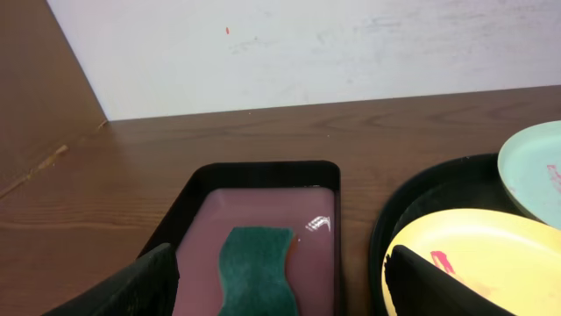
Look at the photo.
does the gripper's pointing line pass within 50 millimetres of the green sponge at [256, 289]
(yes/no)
No.
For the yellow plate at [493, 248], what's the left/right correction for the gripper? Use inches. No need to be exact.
8 inches to the right.
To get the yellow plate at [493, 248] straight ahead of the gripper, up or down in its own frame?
Down.
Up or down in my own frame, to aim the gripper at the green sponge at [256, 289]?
Down.
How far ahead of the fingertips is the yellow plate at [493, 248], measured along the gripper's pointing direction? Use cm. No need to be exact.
12 centimetres.
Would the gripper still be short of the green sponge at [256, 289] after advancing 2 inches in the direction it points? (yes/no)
Yes.
